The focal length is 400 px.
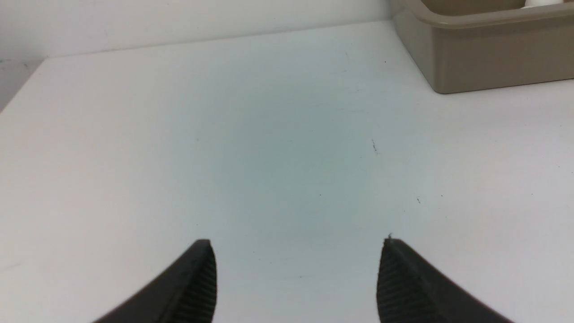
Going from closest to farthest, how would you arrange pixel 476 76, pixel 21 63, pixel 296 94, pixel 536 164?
pixel 536 164 → pixel 476 76 → pixel 296 94 → pixel 21 63

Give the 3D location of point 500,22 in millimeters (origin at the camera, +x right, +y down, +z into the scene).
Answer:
(168, -115, 324)

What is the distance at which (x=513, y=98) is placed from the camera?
0.40 m

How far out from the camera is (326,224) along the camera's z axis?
0.30 meters

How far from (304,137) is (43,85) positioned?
0.34 m

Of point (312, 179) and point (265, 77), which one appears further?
point (265, 77)

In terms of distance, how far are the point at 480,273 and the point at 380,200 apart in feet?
0.28

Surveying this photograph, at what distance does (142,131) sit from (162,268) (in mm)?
170

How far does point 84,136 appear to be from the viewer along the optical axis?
0.40m

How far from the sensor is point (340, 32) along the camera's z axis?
21.04 inches

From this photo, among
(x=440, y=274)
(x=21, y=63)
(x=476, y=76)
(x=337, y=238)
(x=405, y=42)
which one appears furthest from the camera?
(x=21, y=63)

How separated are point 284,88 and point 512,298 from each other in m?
0.29

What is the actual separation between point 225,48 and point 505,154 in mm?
352

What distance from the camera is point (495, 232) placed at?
0.28 meters

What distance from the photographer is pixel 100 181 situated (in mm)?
350

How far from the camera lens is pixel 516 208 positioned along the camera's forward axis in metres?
0.30

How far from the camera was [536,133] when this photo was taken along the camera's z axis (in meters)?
0.36

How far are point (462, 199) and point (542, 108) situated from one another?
0.503ft

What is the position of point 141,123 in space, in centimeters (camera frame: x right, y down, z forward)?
(-15.0, -4.4, 41.2)

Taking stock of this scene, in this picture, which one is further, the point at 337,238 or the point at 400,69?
the point at 400,69

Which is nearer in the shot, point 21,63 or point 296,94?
point 296,94

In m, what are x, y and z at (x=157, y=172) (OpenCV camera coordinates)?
(-0.115, 0.005, 0.354)

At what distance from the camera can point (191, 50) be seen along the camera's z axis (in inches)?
20.87
